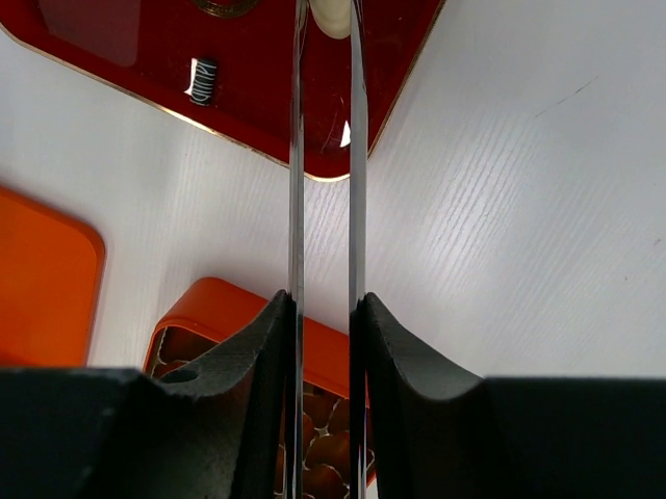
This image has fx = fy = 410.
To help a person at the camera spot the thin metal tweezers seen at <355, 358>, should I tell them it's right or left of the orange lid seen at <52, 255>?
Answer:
right
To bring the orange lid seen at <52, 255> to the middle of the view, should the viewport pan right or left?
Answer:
left
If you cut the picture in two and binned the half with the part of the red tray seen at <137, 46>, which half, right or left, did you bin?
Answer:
left
